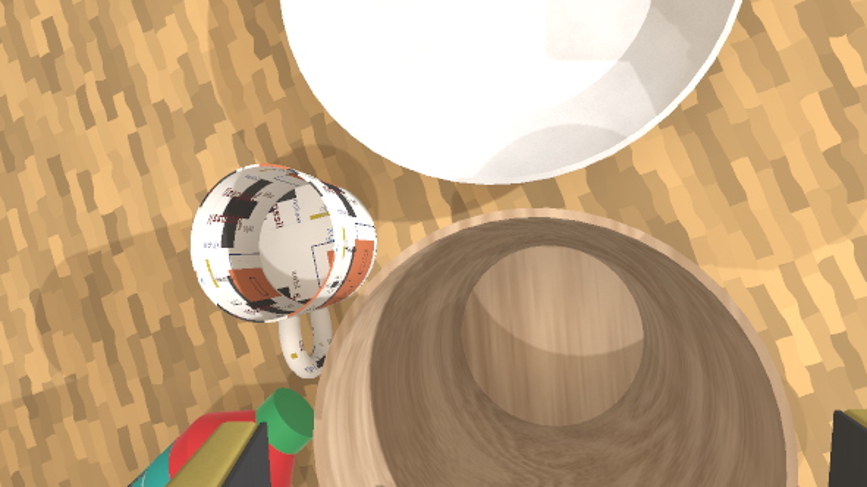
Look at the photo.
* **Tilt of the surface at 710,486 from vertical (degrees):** 1 deg
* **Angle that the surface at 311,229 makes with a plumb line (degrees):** 90 deg
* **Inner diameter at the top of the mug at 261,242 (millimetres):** 71mm
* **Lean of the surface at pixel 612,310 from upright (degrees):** 90 deg
